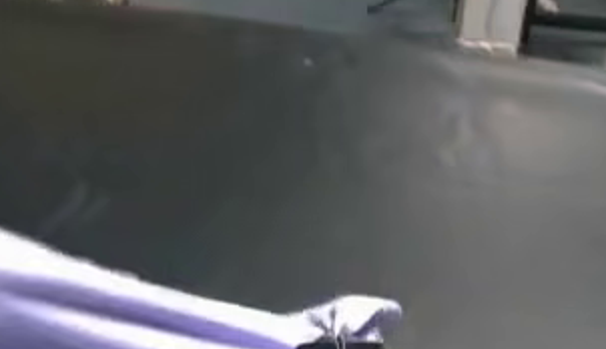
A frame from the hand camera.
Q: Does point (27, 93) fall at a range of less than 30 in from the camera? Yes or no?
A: yes
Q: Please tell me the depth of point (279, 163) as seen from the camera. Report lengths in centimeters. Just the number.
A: 43.8
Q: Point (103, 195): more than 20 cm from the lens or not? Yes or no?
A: yes
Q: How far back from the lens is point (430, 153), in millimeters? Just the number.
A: 446
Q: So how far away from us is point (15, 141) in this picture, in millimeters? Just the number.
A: 455
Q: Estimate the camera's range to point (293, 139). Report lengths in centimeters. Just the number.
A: 45.7
